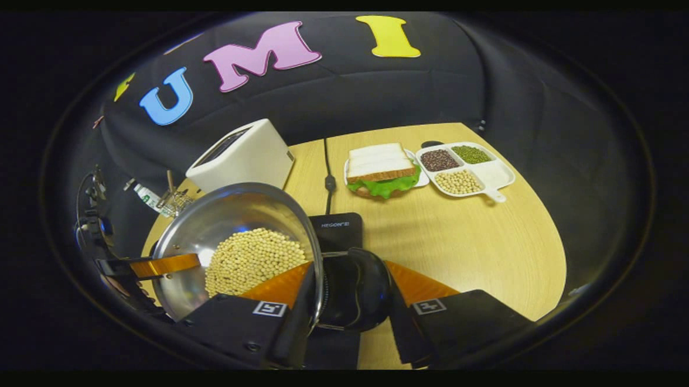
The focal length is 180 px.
Question: How far does the surface at (472, 269) lie from the point of view of this shot?
A) 14 cm B) 26 cm C) 7 cm D) 4 cm
Answer: A) 14 cm

Question: How far off is the surface at (207, 248) from the surface at (340, 109)?
A) 26 cm B) 51 cm C) 13 cm
Answer: B) 51 cm

Question: does the surface at (490, 211) sit further than 10 cm away from the lens
A) No B) Yes
Answer: B) Yes

